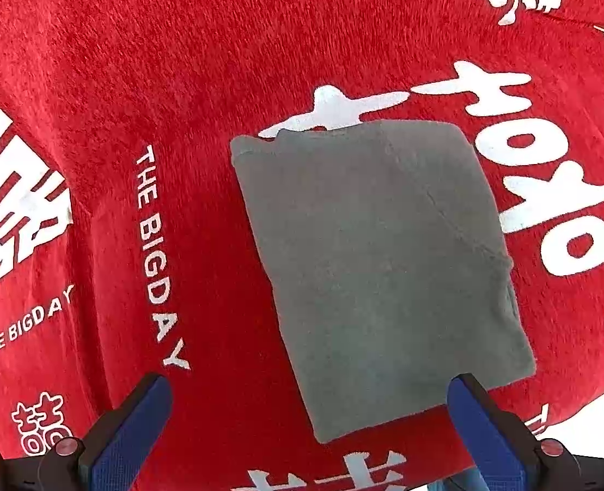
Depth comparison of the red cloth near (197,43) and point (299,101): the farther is point (299,101).
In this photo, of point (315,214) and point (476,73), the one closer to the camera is point (315,214).
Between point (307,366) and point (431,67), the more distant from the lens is point (431,67).
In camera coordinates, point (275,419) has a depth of twenty-nine centimetres.
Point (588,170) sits twenty-nine centimetres from the camera.
